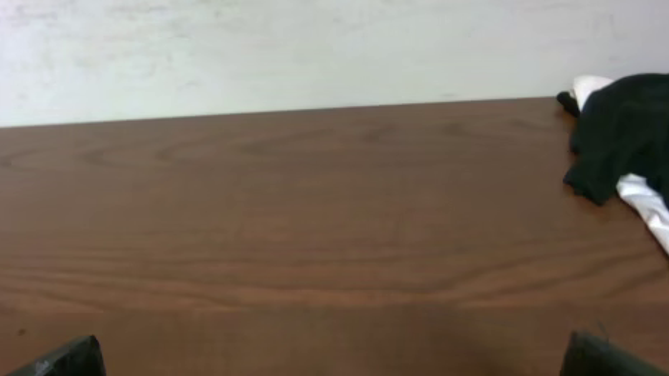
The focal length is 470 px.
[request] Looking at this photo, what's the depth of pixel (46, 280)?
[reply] approx. 35.9 centimeters
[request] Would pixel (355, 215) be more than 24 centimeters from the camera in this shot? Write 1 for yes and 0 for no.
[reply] 1
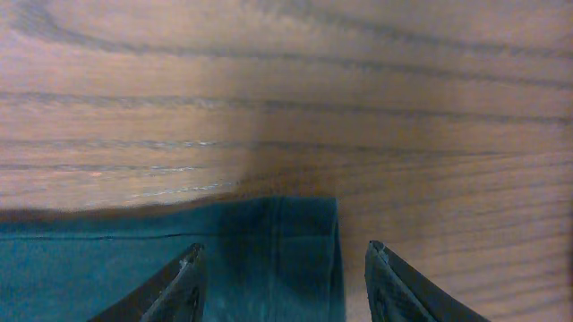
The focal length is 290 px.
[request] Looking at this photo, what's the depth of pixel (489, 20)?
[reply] approx. 11.6 centimeters
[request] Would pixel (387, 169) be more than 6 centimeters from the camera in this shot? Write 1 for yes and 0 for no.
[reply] 1
